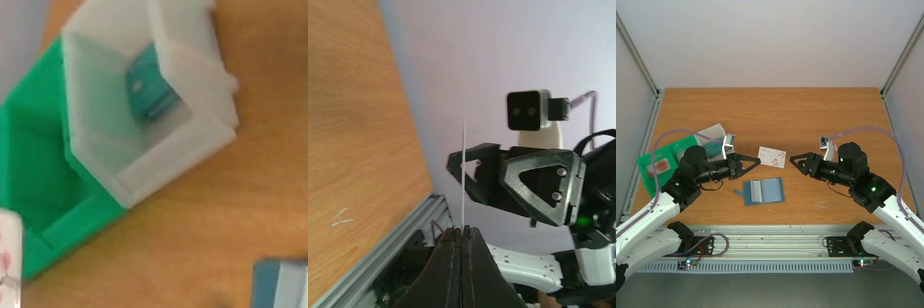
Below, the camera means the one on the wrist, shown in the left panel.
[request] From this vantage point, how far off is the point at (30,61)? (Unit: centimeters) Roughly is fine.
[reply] 84 centimeters
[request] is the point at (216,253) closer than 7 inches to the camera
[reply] no
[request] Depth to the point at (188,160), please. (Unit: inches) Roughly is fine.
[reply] 17 inches
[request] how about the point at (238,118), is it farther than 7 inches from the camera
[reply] yes
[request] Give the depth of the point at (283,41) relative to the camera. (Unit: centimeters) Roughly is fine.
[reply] 43 centimeters
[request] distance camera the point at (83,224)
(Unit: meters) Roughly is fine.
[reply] 0.50 meters
